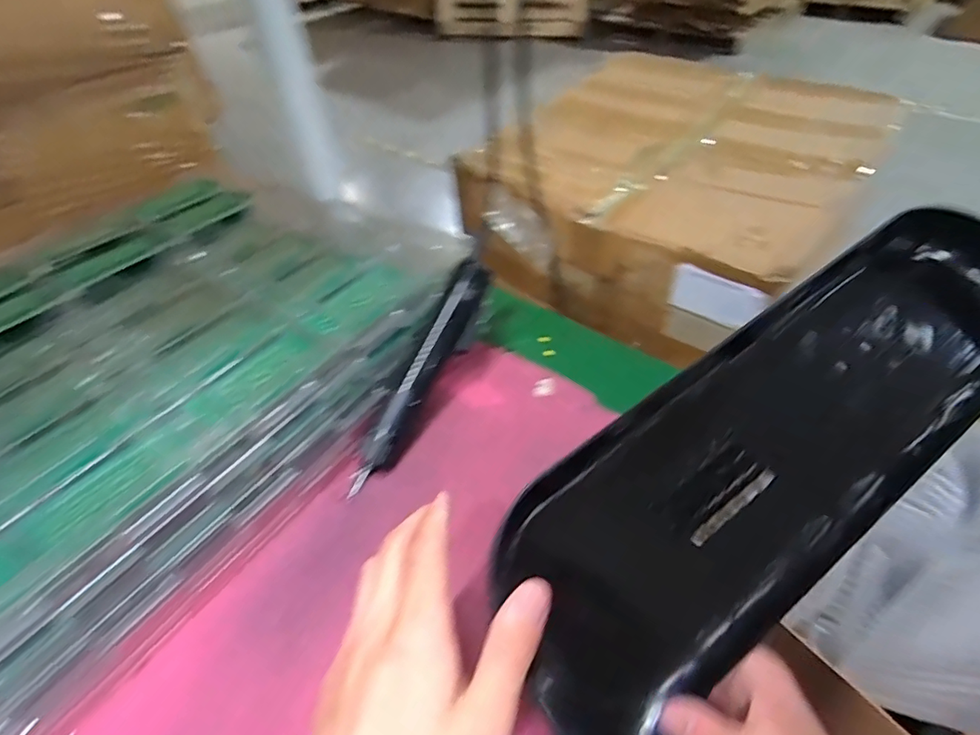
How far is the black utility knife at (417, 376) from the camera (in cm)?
45.5
